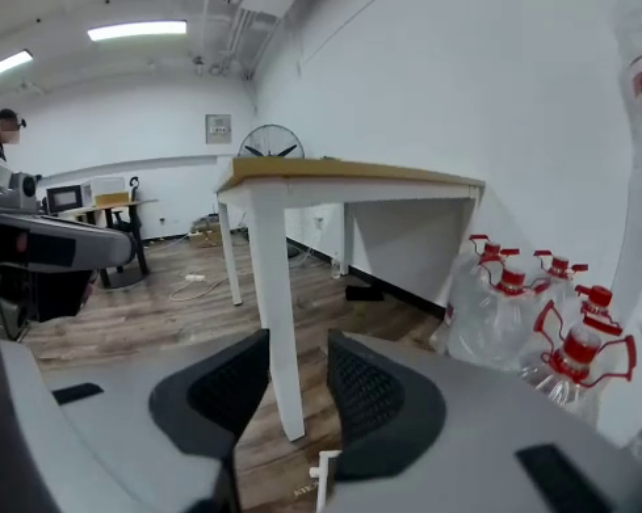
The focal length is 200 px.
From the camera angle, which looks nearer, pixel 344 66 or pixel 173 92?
pixel 344 66

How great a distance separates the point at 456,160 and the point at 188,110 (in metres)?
3.691

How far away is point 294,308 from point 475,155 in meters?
1.232

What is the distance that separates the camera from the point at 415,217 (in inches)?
40.79

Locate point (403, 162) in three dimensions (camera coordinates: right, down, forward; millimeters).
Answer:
(481, -527, 1023)

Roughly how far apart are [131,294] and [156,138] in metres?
2.630

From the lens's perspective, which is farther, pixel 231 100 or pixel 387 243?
pixel 231 100

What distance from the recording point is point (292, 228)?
243.1 centimetres

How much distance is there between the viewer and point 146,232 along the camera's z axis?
102.15 inches

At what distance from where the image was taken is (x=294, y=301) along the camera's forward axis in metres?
1.272

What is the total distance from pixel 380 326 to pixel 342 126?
1399 millimetres

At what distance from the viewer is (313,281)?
5.085 feet

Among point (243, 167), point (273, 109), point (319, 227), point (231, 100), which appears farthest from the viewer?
point (231, 100)

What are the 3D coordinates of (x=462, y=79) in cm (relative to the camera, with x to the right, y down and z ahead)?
(67.6, -77.7, 60.4)

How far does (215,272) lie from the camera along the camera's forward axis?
1672mm

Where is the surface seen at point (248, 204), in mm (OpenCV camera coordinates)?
(-106, -76, 272)

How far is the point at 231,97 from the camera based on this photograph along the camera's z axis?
257.3 centimetres

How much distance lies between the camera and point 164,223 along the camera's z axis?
2.720m

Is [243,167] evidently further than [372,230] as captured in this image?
No

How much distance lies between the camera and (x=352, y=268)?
1601 mm

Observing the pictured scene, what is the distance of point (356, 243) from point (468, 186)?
92.4 cm

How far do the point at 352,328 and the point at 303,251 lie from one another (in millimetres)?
1380

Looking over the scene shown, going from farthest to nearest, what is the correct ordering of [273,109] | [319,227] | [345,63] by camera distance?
[273,109]
[319,227]
[345,63]
